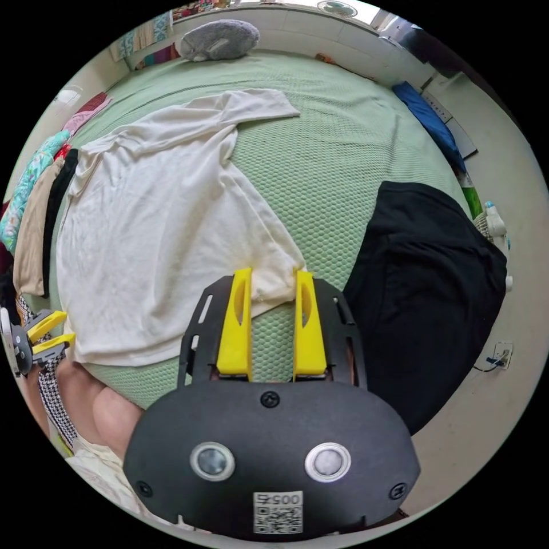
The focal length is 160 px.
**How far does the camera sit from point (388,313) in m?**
0.129

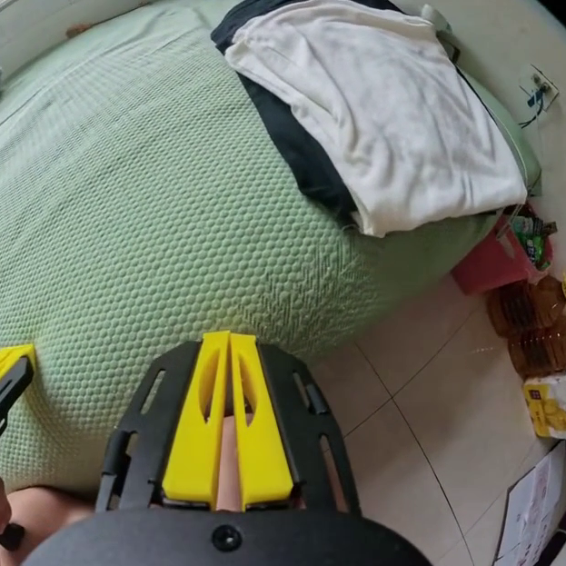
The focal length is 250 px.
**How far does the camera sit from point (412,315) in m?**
0.699

